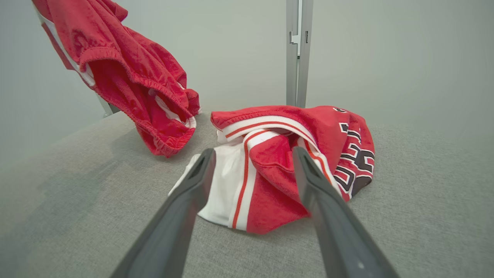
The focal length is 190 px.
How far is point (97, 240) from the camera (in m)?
0.20
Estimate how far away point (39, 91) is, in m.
0.67
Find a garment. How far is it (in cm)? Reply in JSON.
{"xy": [252, 205], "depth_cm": 17.2}
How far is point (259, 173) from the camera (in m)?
0.18
